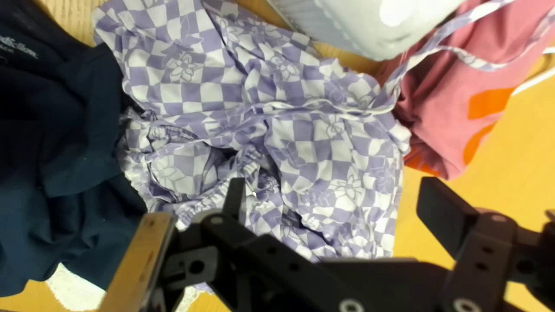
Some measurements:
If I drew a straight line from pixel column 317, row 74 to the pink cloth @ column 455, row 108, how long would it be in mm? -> 105 millimetres
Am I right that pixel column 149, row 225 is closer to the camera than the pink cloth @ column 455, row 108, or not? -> yes
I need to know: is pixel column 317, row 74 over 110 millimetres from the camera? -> yes
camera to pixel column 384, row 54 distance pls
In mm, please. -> 134 millimetres
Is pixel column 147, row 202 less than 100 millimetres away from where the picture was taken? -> no
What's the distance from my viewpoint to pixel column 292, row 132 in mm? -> 217 millimetres
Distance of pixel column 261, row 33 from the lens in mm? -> 232 millimetres
